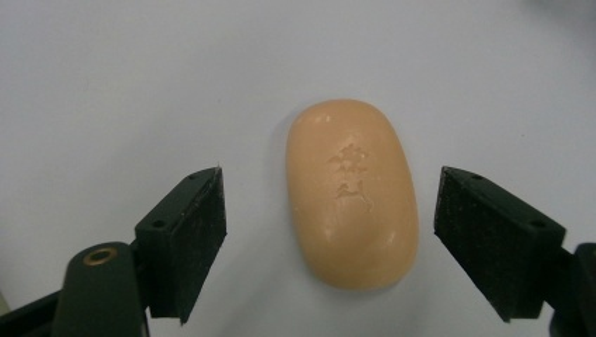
nearest to cam (the spot at (377, 30)|the soap bar near (352, 190)): The soap bar near (352, 190).
the spot at (477, 23) rearward offset from the spot at (395, 254): 67mm.
camera range to the spot at (304, 89): 177mm.
the spot at (293, 77) camera depth: 179mm.
